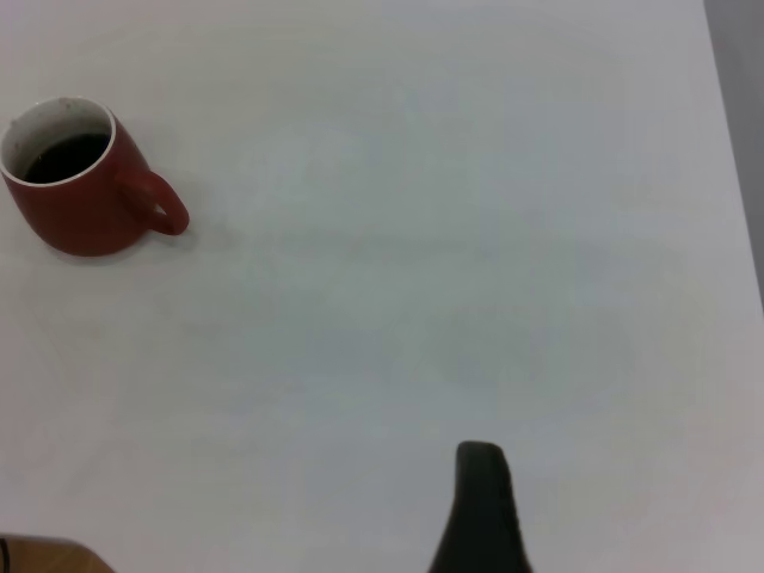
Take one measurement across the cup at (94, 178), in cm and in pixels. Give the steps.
Real size ≈ 9.9 cm
Edge pixels: (32, 229), (137, 145)
Apparent size = sqrt((137 - 32)^2 + (229 - 145)^2) = 134 px
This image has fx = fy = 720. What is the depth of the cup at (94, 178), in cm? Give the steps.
Depth = focal length * real size / apparent size = 720 * 9.9 / 134 = 53.2 cm
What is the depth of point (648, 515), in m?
0.47
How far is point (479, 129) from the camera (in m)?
0.62
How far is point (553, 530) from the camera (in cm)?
45.9
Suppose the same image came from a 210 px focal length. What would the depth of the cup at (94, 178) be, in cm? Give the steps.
Depth = focal length * real size / apparent size = 210 * 9.9 / 134 = 15.5 cm
